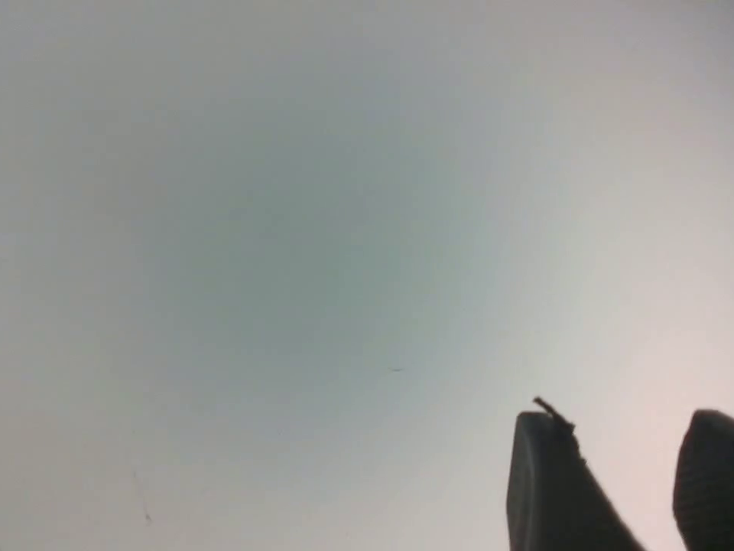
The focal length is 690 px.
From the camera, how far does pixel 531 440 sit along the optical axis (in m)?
0.10

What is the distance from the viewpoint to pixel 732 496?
102 mm

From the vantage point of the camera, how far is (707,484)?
0.11m

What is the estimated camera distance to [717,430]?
0.349ft
